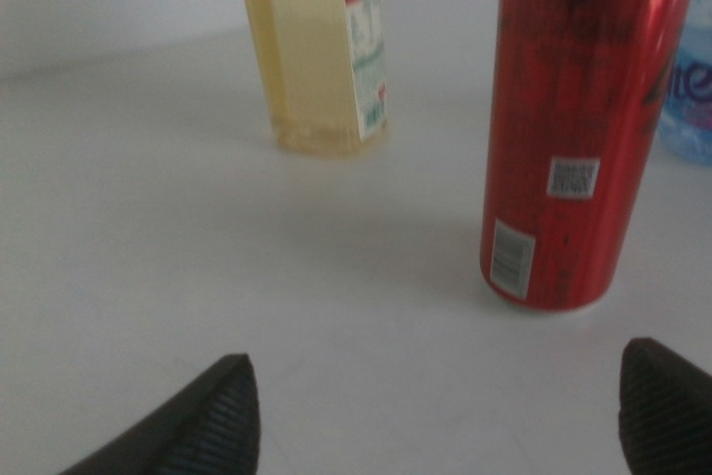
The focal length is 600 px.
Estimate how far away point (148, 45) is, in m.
0.476
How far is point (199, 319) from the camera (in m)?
0.246
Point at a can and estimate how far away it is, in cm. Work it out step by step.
Position in the image: (571, 157)
Edge pixels: (489, 146), (647, 158)
Size in pixels = √((647 − 489)² + (158 − 146)²) = 158 px
Real size ≈ 5.3 cm
Distance = focal length × real size / size in pixels = 600 × 5.3 / 158 = 20.1 cm
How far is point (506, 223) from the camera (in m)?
0.219
